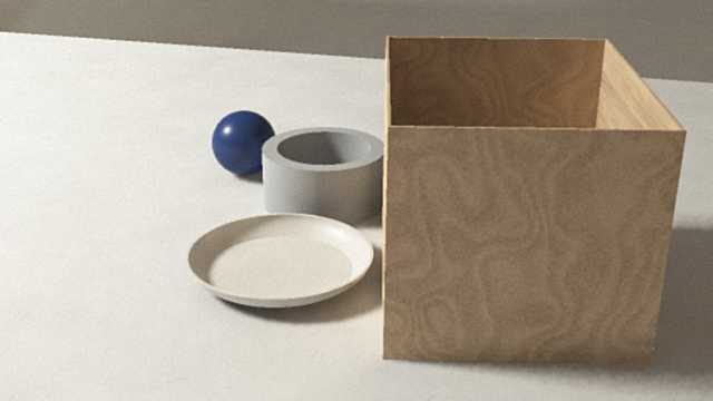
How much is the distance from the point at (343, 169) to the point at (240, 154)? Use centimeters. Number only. 12.1
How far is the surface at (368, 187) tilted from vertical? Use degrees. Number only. 0
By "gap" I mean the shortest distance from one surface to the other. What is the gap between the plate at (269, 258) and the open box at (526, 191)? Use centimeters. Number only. 0.7
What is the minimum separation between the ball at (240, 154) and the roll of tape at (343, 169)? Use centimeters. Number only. 1.7
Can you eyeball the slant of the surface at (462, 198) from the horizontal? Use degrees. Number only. 90
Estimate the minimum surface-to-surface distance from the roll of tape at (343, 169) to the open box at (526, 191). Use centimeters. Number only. 1.0
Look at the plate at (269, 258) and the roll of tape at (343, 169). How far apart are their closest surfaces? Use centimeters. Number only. 1.2
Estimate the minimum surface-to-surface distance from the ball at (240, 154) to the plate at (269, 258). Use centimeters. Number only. 9.8
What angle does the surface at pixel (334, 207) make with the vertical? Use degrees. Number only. 0
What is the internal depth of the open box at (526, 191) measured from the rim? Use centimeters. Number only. 14.7
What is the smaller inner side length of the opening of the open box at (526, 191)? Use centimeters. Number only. 15.7
